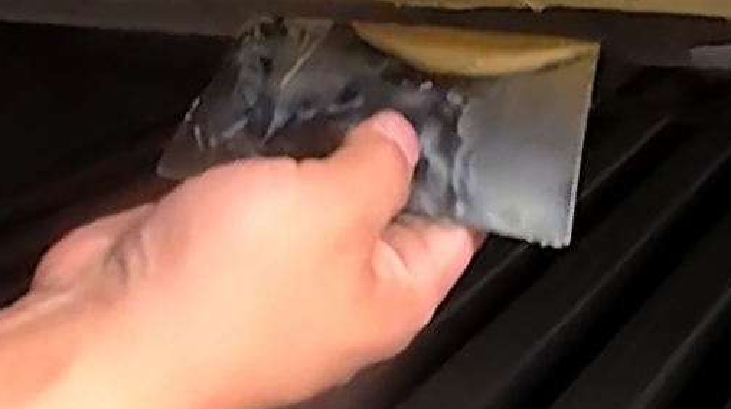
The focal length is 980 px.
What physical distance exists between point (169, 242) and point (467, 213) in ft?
0.29

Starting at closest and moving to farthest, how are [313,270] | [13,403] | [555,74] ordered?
[13,403], [313,270], [555,74]

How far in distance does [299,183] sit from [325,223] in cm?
1.2

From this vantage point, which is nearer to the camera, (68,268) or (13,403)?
(13,403)

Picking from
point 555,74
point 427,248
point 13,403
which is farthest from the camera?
point 555,74

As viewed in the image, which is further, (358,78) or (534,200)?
(358,78)

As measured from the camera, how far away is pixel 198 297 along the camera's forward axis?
0.707 ft

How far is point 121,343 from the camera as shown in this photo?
0.689 feet

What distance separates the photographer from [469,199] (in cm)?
27.3

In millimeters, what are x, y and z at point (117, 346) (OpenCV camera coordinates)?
(-53, 30, 210)

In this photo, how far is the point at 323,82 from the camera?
32.1 cm

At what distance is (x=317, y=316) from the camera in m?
0.23

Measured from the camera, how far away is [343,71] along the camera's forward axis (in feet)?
1.05

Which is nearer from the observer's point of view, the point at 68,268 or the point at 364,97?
the point at 68,268

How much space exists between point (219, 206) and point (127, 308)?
0.03 metres

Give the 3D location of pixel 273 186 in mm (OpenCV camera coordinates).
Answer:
(-21, -4, 229)

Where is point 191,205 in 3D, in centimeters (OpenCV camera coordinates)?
(-3.9, 0.0, 22.2)

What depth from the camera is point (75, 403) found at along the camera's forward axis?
0.20 metres

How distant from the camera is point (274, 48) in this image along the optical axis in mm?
339

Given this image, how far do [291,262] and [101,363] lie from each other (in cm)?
4.7

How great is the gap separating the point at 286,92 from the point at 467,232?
9.0cm

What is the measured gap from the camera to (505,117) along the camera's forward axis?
0.954 feet
